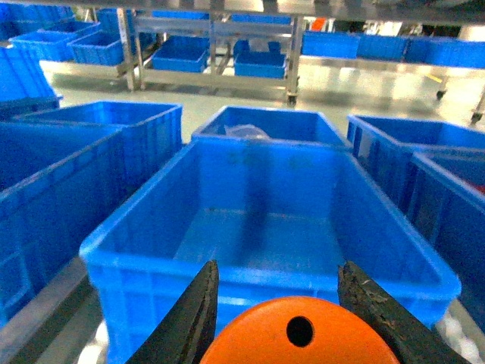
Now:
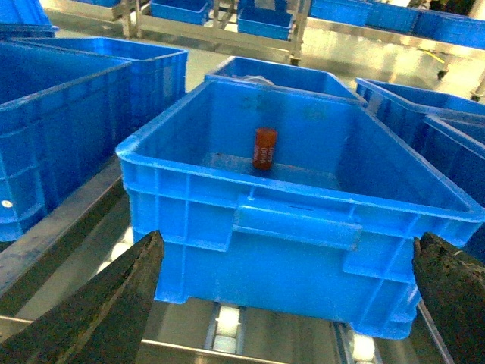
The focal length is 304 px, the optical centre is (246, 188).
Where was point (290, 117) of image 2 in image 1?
[277, 169]
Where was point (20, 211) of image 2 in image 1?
[4, 300]
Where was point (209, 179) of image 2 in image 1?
[169, 273]
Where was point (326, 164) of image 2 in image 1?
[318, 211]
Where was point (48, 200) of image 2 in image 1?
[35, 282]
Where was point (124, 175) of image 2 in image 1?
[90, 271]
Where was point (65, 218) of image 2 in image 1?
[51, 300]
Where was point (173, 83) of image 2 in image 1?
[168, 138]
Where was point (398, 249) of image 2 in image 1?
hidden
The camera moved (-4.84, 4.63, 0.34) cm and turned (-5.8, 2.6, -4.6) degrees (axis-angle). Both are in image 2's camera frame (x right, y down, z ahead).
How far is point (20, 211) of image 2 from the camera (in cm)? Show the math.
Match in image 1: (4, 300)
Lens distortion: small
Without the rotation = (4, 300) rotated by (5.8, -2.6, 4.6) degrees = (-19, 250)
Shift in x = -19 - 20 = -39 px
Pixels from centre = -19 - 246 = -265 px
Depth = (focal length × move right - pixels from centre × move ahead) / shift = (304 × (-4.84) - (-265) × 0.34) / (-39) = (-1471.36 - (-90.1)) / (-39) = -1381.26 / (-39) = 35.4 cm
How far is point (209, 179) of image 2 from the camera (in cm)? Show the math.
Match in image 1: (169, 273)
Lens distortion: small
Without the rotation = (169, 273) rotated by (5.8, -2.6, 4.6) degrees = (151, 235)
Shift in x = 151 - 209 = -58 px
Pixels from centre = 151 - 246 = -95 px
Depth = (focal length × move right - pixels from centre × move ahead) / shift = (304 × (-4.84) - (-95) × 0.34) / (-58) = (-1471.36 - (-32.3)) / (-58) = -1439.06 / (-58) = 24.8 cm
